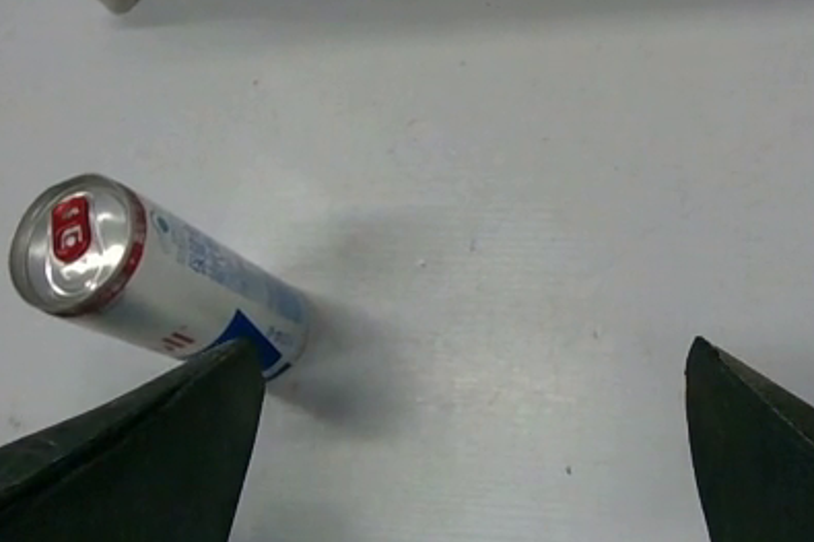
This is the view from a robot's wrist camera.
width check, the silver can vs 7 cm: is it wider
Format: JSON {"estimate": false}
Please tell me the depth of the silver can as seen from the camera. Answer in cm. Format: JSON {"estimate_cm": 27.8}
